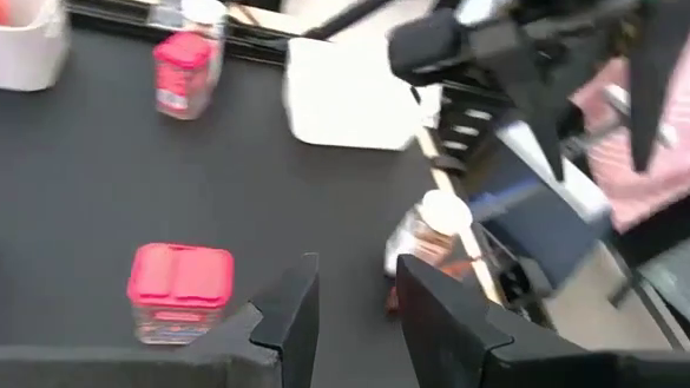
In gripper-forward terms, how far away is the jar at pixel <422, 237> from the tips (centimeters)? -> 24.2 cm
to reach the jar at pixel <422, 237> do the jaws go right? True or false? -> true
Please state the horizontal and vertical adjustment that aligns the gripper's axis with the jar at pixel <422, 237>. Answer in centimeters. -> 8.5 cm to the right and 9.5 cm down
